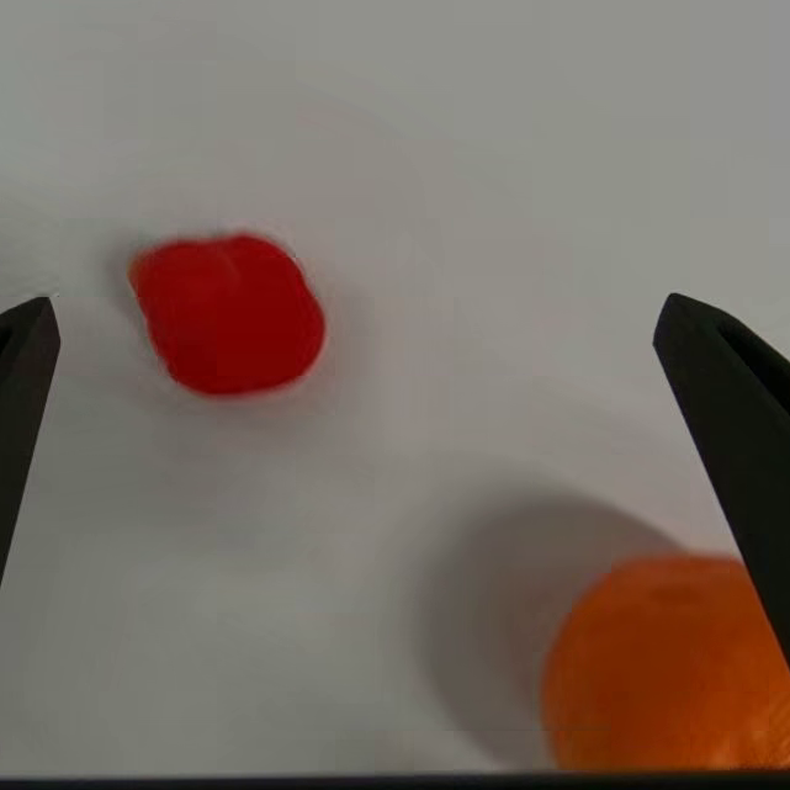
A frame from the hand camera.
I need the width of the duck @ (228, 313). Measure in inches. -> 1.9 inches
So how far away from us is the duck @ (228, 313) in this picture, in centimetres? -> 21.0 centimetres
